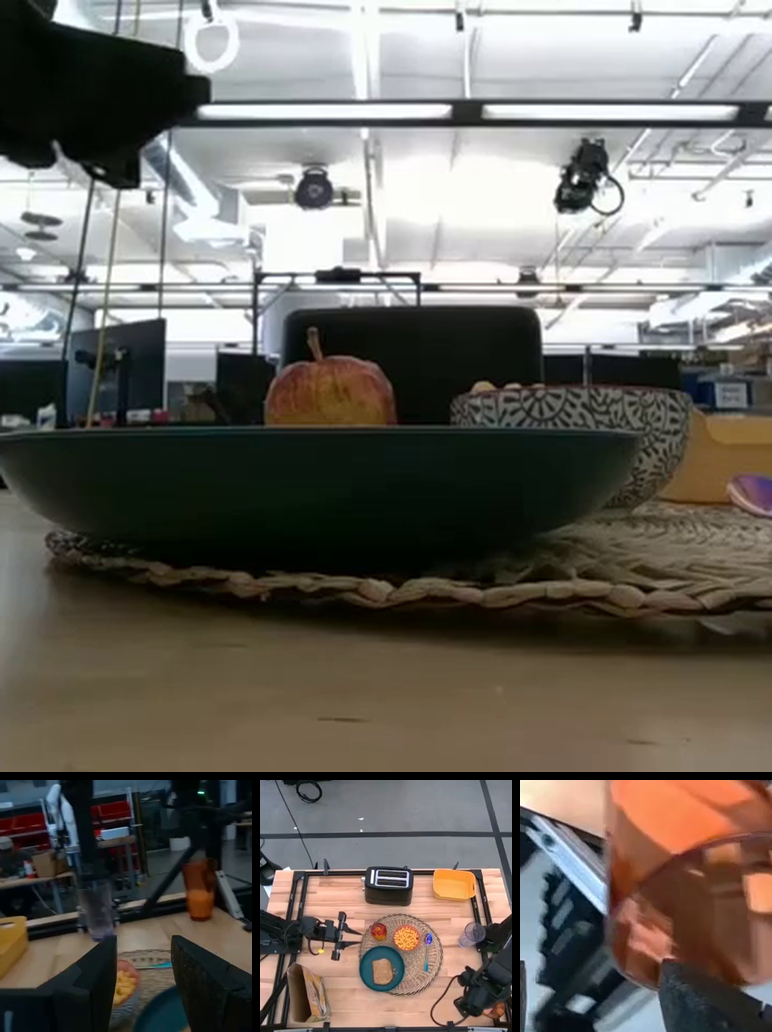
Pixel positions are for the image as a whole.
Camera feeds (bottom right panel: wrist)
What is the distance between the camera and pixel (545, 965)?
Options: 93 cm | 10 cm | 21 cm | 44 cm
44 cm

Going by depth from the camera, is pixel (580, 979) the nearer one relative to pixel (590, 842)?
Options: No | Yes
No

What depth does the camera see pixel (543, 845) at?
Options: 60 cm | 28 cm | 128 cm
28 cm

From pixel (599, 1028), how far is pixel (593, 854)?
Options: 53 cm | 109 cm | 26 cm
26 cm

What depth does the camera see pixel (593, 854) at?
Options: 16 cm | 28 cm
28 cm

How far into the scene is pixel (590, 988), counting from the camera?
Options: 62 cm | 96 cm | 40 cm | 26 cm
40 cm

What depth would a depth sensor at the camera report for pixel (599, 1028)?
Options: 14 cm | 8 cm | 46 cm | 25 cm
46 cm

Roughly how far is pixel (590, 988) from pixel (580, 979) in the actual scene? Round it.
2 cm

